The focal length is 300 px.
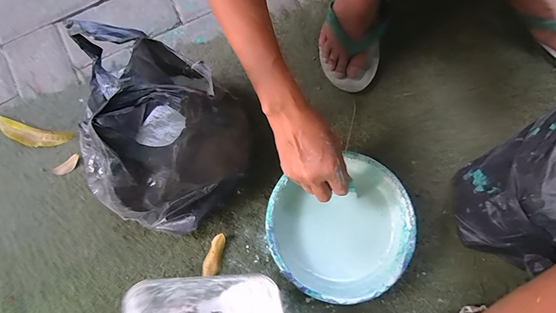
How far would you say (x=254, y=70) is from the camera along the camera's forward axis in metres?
0.33

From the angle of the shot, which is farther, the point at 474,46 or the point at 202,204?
the point at 474,46

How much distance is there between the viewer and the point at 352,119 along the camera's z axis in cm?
50.3

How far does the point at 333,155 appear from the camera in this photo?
0.34m

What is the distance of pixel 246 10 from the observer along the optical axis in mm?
320

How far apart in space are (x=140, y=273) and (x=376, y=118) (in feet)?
1.48

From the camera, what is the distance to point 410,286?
459mm

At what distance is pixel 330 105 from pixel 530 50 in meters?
0.36

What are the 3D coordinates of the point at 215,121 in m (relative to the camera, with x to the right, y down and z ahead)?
(-0.075, -0.042, 0.358)

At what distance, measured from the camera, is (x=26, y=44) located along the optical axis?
539 millimetres

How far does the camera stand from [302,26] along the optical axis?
53.9cm

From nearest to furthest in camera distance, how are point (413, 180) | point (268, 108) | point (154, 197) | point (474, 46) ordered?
point (268, 108) < point (154, 197) < point (413, 180) < point (474, 46)

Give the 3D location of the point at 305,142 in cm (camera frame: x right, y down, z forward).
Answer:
(3.0, -1.5, 33.5)

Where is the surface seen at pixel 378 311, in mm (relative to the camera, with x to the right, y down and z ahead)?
(151, 232, 451)

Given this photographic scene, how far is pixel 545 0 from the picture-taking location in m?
0.49

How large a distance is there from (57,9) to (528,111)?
0.84 m

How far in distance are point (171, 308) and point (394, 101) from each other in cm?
44.8

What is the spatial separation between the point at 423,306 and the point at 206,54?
1.758ft

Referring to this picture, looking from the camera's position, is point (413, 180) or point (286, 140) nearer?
point (286, 140)

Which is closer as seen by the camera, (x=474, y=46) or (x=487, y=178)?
(x=487, y=178)

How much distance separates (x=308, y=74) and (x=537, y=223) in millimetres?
376

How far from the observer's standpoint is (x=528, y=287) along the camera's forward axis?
21.1cm

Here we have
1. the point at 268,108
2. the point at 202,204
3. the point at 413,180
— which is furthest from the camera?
the point at 413,180
